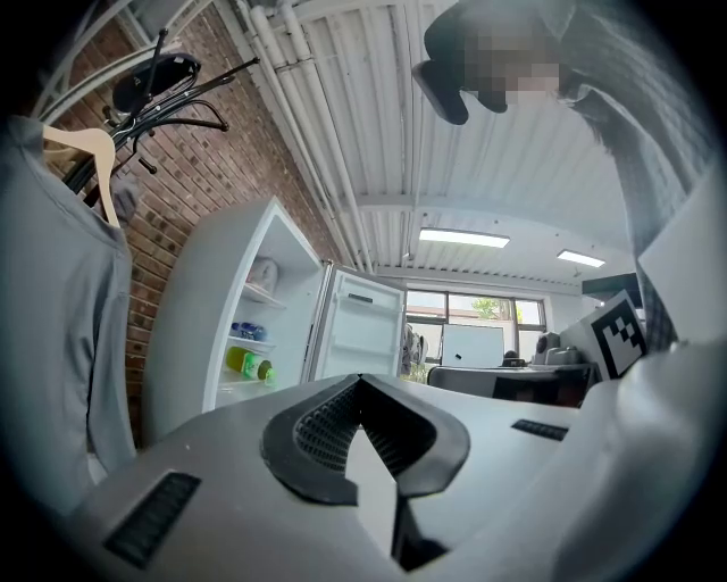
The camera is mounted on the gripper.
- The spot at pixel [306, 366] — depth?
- Close to 0.572 m.
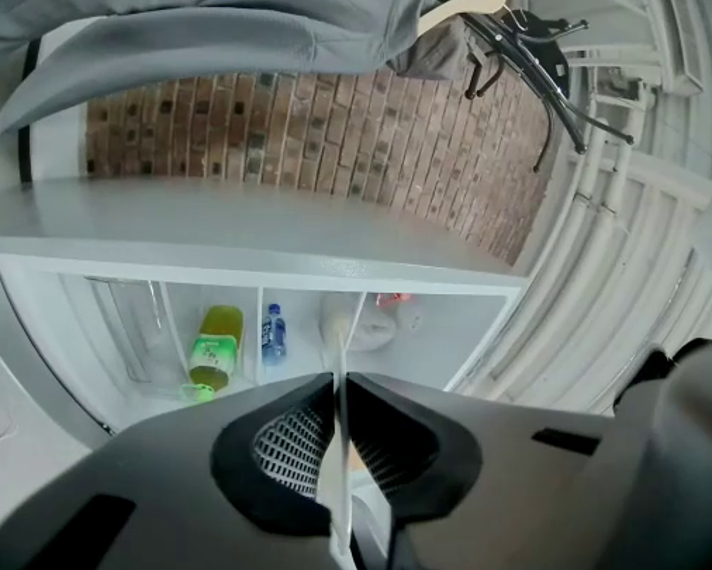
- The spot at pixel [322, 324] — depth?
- Close to 0.700 m.
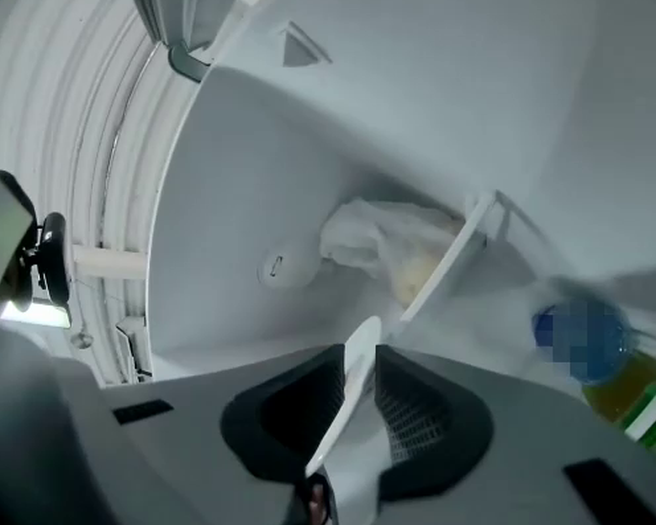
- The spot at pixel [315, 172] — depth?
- Close to 0.257 m.
